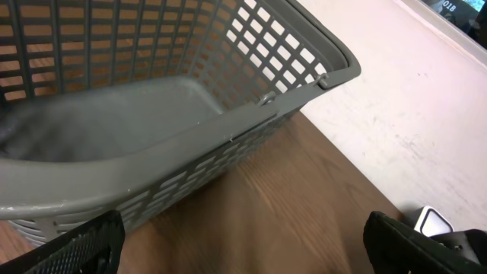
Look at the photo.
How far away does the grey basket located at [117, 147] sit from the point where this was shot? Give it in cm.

roughly 37.0 centimeters

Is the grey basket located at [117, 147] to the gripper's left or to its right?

left

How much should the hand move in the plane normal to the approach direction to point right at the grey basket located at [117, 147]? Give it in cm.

19.2 centimeters to the left / 10.4 centimeters down

